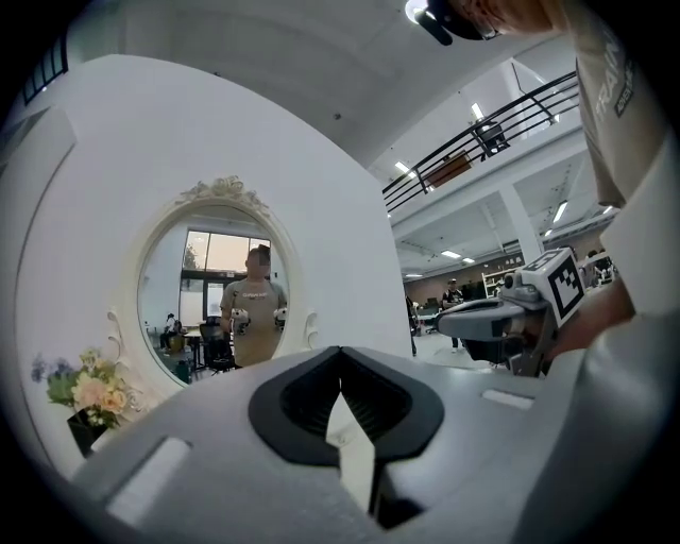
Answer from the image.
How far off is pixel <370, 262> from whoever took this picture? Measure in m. ~0.830 m
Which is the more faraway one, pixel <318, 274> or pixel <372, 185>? pixel <372, 185>
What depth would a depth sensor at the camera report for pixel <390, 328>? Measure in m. ~0.797 m
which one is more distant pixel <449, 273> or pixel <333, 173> pixel <449, 273>
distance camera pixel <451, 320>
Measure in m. ~0.169 m
